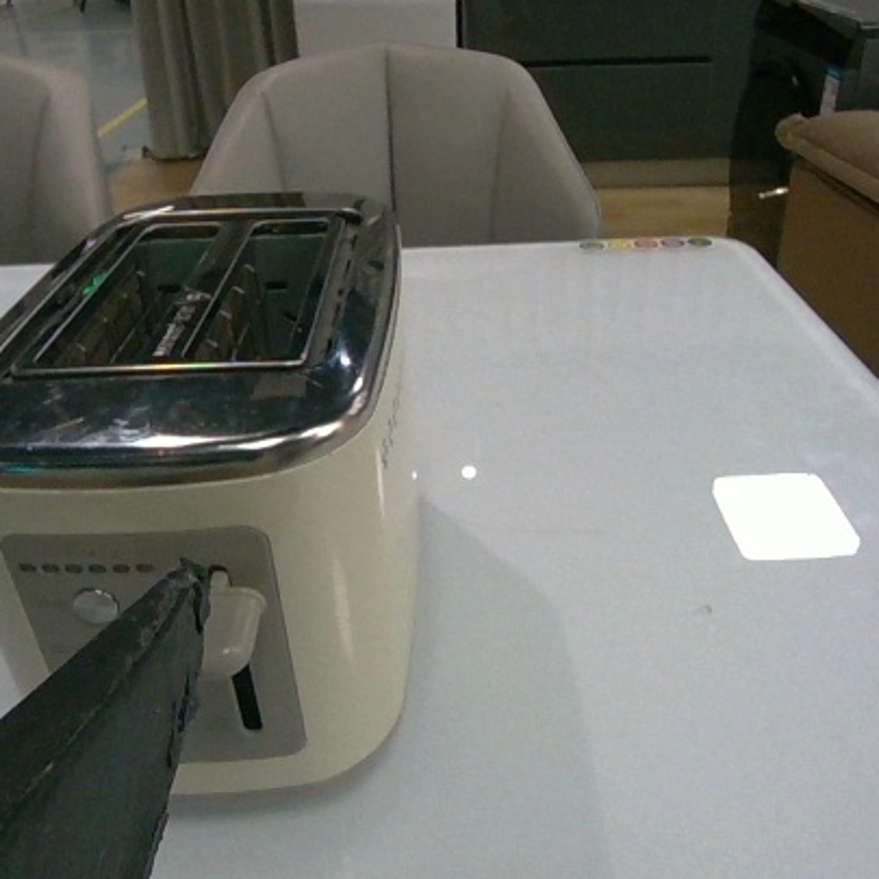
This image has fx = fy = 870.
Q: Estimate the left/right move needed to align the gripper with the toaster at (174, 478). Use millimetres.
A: left: 92 millimetres
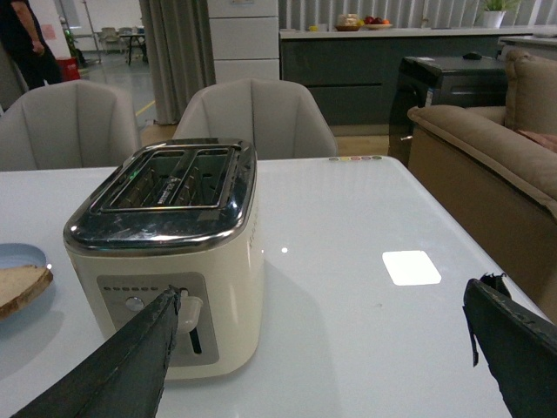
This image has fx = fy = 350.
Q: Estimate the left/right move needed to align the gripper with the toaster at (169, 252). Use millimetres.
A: left: 90 millimetres
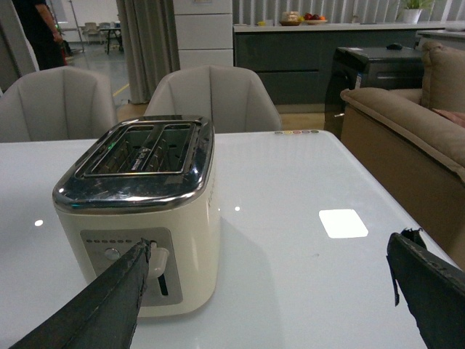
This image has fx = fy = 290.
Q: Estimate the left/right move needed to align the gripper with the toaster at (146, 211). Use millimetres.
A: left: 85 millimetres
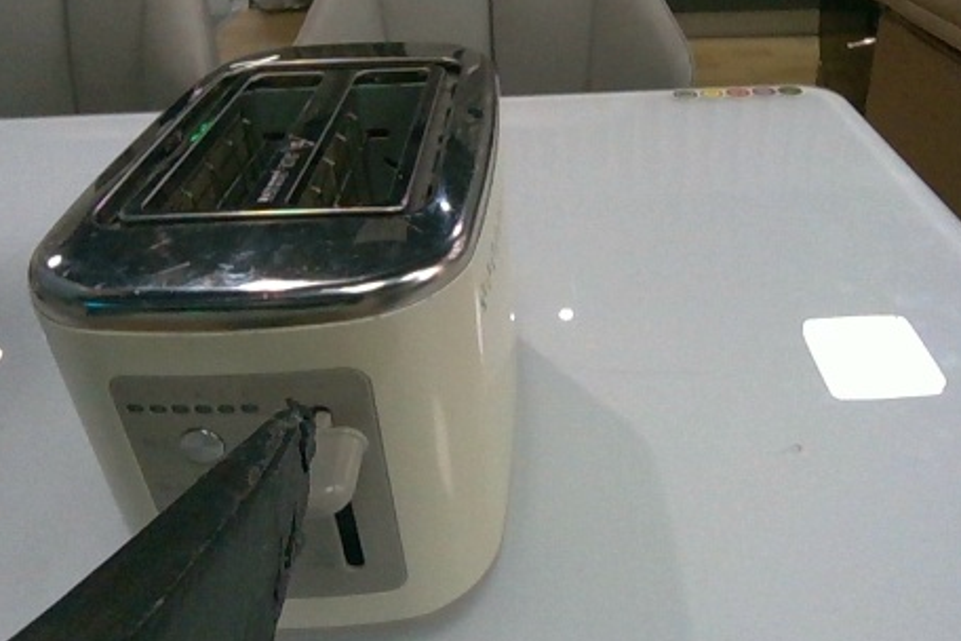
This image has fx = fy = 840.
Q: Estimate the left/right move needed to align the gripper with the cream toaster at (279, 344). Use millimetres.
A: left: 93 millimetres
